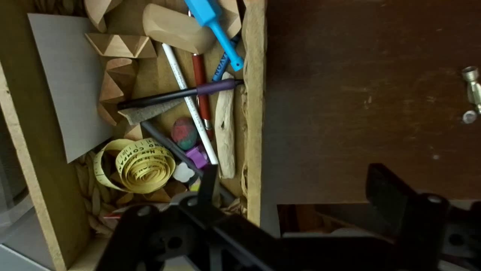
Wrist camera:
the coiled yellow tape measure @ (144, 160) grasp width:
0.055 m
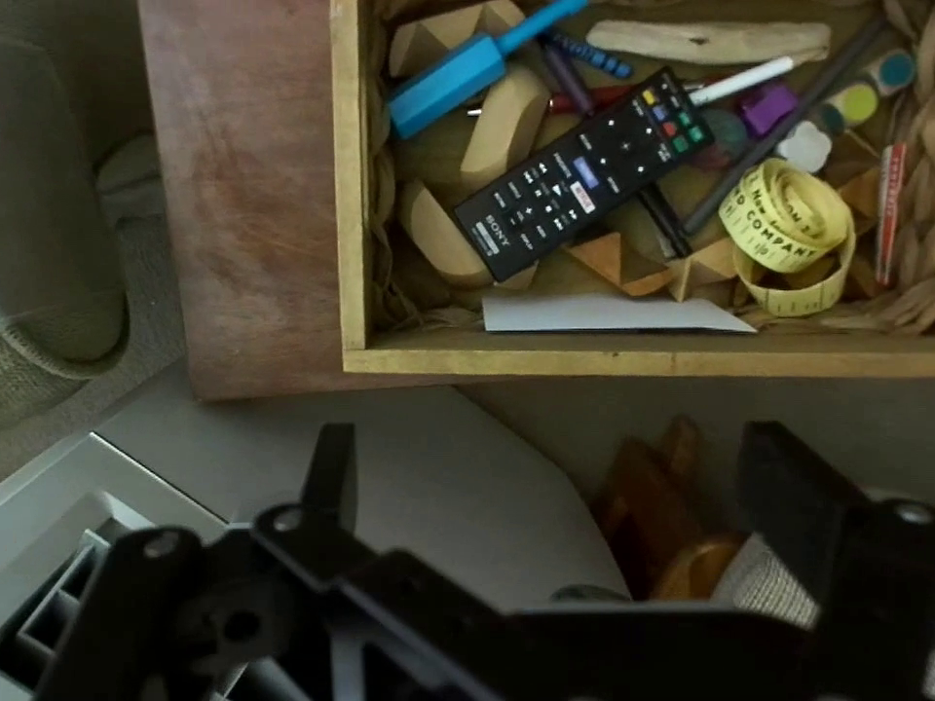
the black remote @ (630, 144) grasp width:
0.045 m
